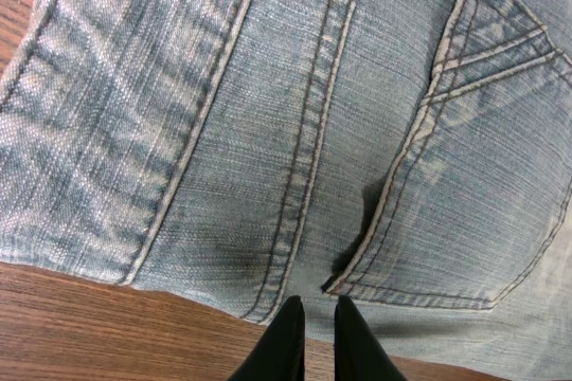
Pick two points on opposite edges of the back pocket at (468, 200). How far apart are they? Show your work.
Physical span ≈ 13.2 cm
Opposite edges: (420, 306), (545, 33)
Apparent span = √((545 − 420)² + (306 − 33)²) = 300 px
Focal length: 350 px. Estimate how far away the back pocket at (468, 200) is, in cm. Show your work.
Distance = focal length × physical span ÷ apparent span = 350 × 13.2 ÷ 300 = 15.4 cm
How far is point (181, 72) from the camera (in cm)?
9.2
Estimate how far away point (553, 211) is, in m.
0.188
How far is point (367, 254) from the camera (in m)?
0.135
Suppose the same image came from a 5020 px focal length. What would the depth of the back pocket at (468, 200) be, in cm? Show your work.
Distance = focal length × physical span ÷ apparent span = 5020 × 13.2 ÷ 300 = 220.9 cm
